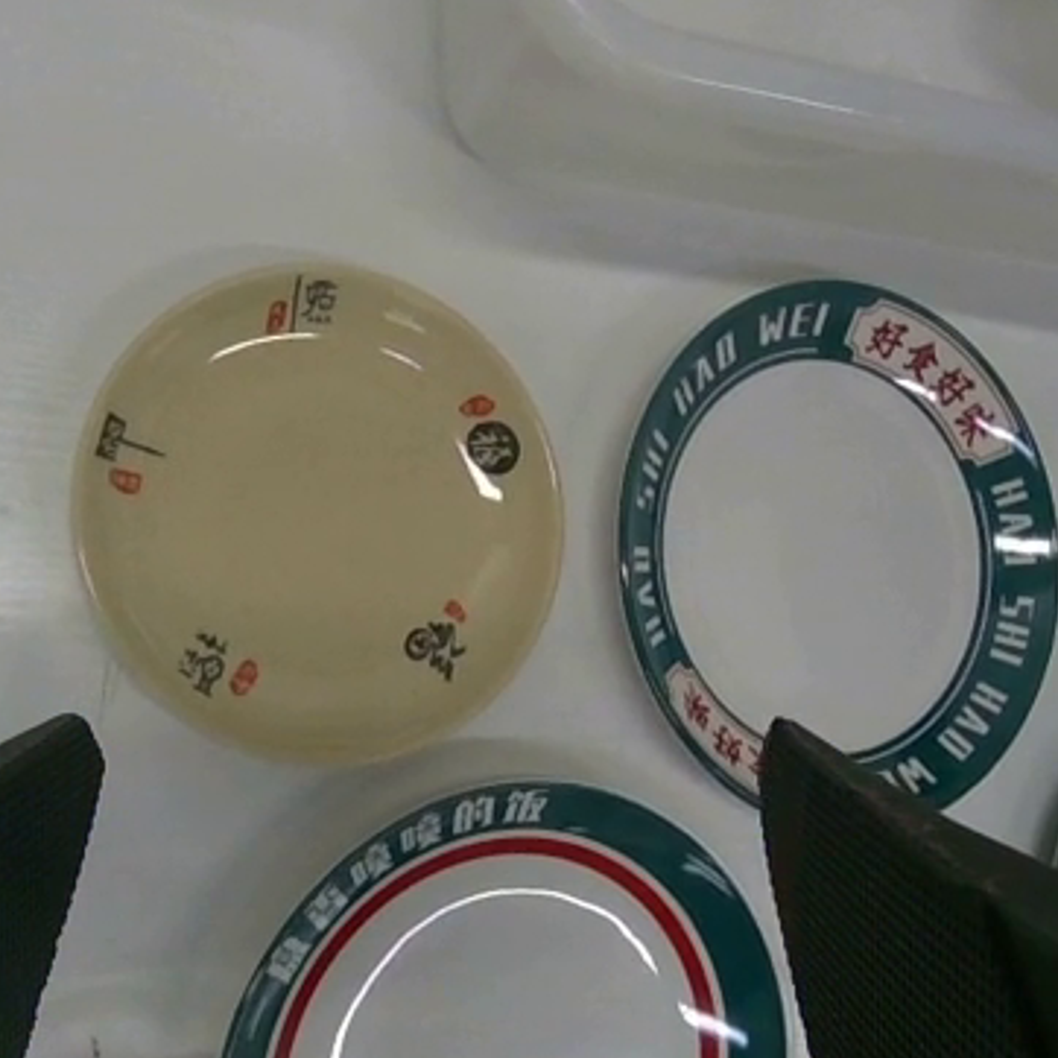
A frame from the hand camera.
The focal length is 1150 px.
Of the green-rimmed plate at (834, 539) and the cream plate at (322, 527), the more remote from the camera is the green-rimmed plate.
